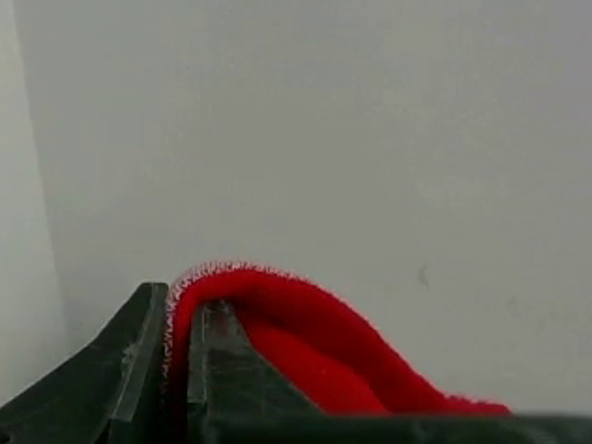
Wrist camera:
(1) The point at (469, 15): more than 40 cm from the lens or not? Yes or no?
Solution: Yes
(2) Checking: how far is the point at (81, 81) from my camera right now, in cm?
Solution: 64.7 cm
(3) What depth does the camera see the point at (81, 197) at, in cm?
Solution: 72.7 cm
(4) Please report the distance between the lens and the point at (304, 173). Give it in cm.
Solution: 64.8 cm
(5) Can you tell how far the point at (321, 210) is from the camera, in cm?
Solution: 66.6 cm
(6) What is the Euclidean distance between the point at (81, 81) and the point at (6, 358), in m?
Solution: 0.306 m
